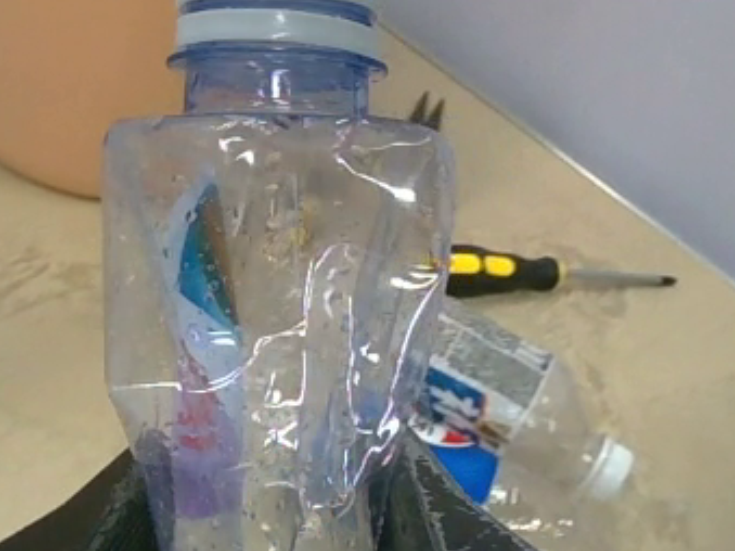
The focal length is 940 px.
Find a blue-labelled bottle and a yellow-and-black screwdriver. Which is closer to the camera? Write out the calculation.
Blue-labelled bottle: at (274, 191), depth ≈ 11.4 cm
Yellow-and-black screwdriver: at (486, 270), depth ≈ 56.4 cm
Depths: 11.4 < 56.4
Closer: blue-labelled bottle
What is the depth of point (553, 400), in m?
0.446
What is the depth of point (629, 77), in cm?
72.1
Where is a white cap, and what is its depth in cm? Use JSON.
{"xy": [612, 465], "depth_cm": 45.1}
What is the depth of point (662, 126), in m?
0.718
